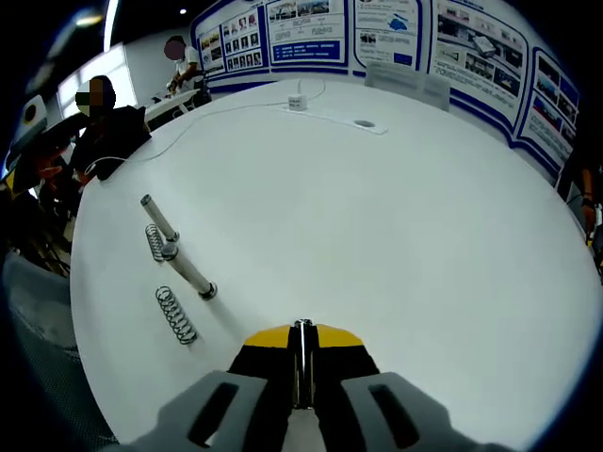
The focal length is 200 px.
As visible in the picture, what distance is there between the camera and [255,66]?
7.093ft

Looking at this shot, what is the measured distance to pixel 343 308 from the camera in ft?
0.429

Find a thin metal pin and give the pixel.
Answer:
(301, 362)

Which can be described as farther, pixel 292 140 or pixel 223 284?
pixel 292 140

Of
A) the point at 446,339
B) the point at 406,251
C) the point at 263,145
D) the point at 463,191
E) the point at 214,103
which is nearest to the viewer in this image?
the point at 446,339

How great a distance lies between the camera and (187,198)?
218 millimetres

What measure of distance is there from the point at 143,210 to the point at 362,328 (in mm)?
300

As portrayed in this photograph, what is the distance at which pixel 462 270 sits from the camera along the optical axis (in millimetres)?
140

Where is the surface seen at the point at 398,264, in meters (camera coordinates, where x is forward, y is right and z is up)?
(0.150, 0.077, -0.026)

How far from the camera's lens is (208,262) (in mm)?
159

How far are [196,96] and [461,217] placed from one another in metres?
2.682

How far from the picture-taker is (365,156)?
25.8 centimetres

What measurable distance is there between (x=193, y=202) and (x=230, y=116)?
1.172 ft

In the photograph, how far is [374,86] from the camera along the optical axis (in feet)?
2.370

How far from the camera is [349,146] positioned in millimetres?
279

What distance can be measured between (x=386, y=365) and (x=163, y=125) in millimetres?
892

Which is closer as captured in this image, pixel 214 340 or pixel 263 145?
pixel 214 340

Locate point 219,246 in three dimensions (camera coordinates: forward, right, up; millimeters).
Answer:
(169, -78, -12)
